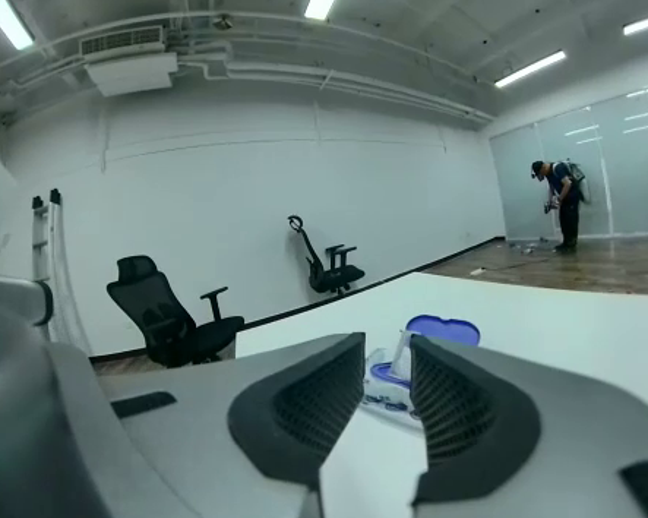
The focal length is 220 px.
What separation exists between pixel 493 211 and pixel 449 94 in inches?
100.99

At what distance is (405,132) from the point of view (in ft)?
9.78

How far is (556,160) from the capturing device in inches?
86.33

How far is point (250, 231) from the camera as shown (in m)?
2.51

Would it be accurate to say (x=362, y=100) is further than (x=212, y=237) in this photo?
Yes

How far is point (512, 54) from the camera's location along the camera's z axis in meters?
1.89

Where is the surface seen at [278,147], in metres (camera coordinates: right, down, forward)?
(-0.598, -1.327, 2.524)

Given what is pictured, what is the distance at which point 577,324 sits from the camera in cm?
19.6

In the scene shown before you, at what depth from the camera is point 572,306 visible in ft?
0.77

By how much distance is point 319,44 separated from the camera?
1.96 metres

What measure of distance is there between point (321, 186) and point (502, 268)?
2.62 metres

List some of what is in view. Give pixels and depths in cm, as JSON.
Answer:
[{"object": "pack", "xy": [382, 389], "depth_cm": 22.4}]

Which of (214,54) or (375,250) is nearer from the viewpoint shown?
(214,54)

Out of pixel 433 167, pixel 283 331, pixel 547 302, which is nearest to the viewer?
pixel 547 302

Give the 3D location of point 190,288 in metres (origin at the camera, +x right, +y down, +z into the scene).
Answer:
(-1.456, 0.343, 2.379)

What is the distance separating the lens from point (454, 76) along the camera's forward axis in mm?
2617

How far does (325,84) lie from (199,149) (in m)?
1.64

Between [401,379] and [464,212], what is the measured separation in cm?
405.9
